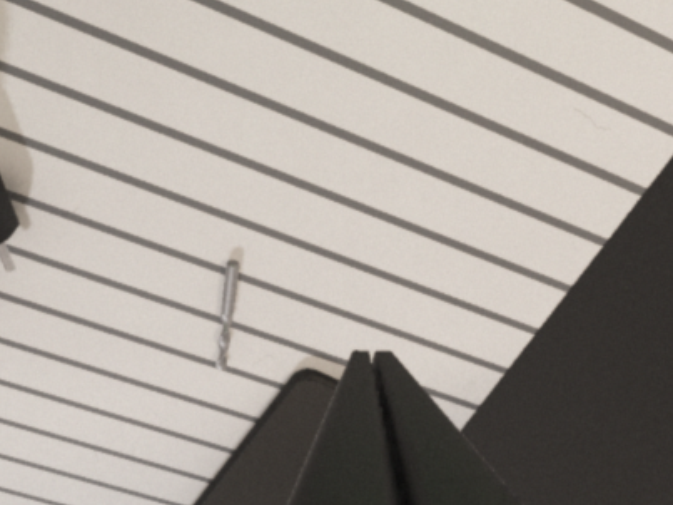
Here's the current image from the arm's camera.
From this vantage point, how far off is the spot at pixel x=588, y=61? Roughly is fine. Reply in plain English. About 0.26 meters.
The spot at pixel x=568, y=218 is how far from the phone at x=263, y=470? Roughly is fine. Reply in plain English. Around 0.20 meters, point to point.
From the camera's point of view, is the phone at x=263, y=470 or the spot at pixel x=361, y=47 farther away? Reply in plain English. The phone at x=263, y=470, I'd say.
